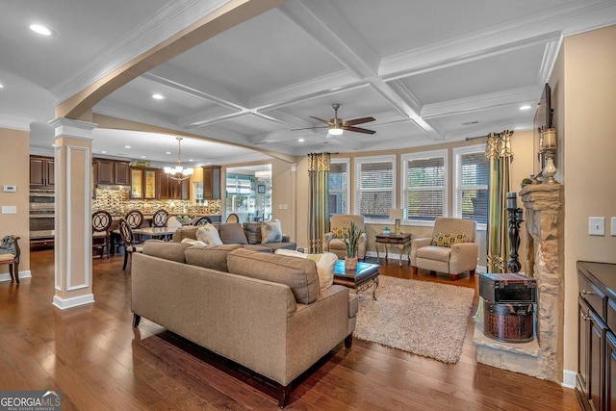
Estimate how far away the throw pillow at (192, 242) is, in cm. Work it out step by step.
Endpoints: (182, 240), (206, 245)
Actual size: about 26.8 cm
Size in the image = sqrt((206 - 182)^2 + (245 - 240)^2) = 25 px
Focal length: about 300 px
Depth = focal length * actual size / size in the image = 300 * 26.8 / 25 = 321.6 cm
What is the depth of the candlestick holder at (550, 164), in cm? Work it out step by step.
Endpoints: (549, 150), (549, 183)
Actual size: about 25.1 cm
Size in the image = 183 - 150 = 33 px
Depth = focal length * actual size / size in the image = 300 * 25.1 / 33 = 228.2 cm
